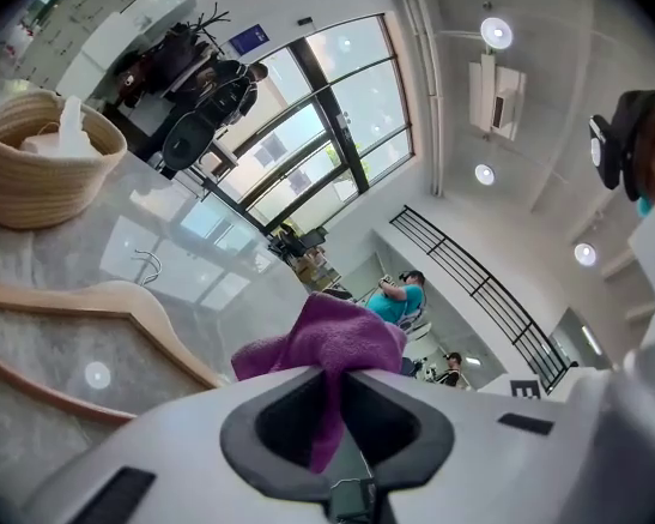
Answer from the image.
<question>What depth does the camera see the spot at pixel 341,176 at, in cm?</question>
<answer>approximately 414.5 centimetres</answer>
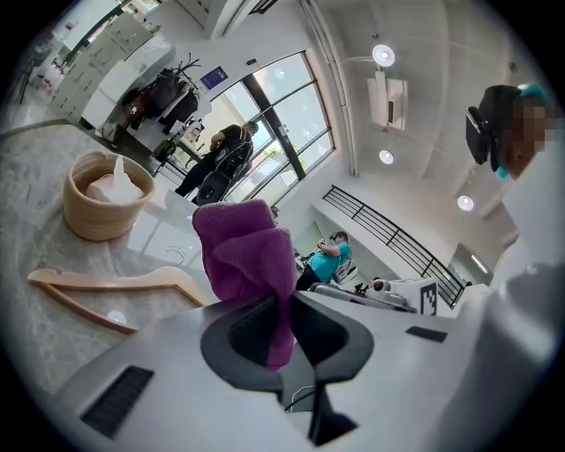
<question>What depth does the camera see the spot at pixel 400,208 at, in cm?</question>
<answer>approximately 394.7 centimetres</answer>
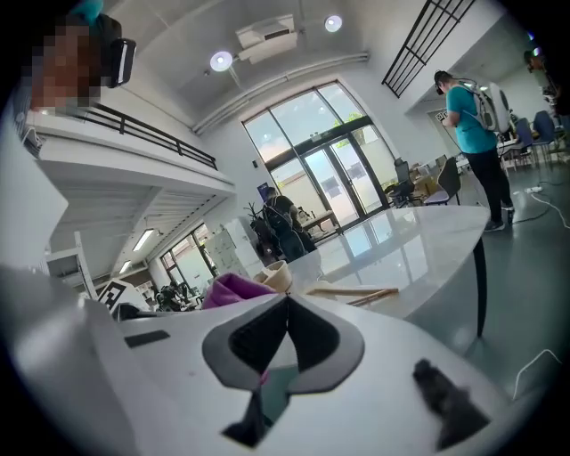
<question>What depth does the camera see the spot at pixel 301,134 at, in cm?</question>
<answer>approximately 352.2 centimetres</answer>
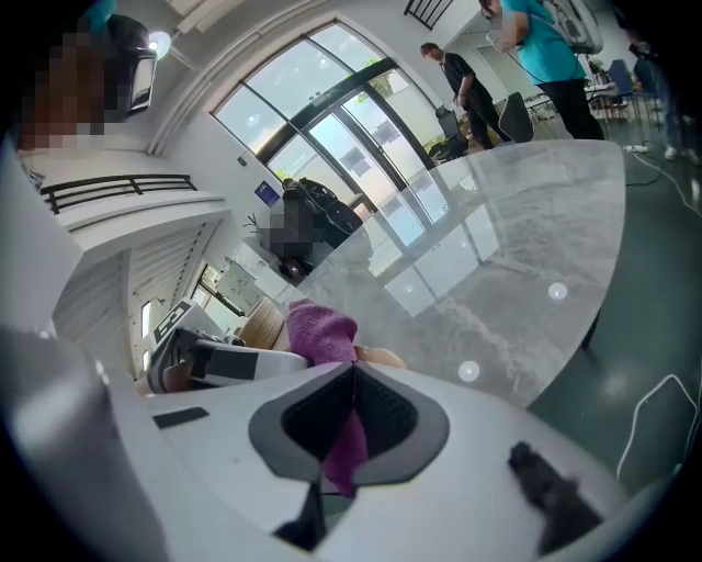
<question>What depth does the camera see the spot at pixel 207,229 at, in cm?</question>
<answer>approximately 276.2 centimetres</answer>
